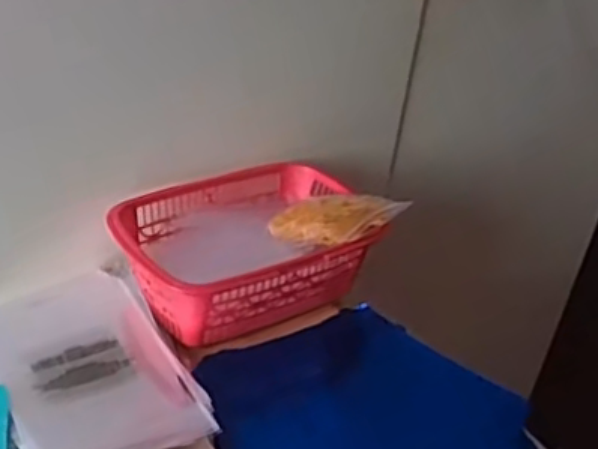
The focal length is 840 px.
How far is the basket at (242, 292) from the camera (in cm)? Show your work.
Edge pixels: (150, 307), (381, 230)
Real size ≈ 20.6 cm
Apparent size = √((381 − 150)² + (307 − 230)²) = 243 px
Depth = focal length × real size ÷ apparent size = 840 × 20.6 ÷ 243 = 71.2 cm
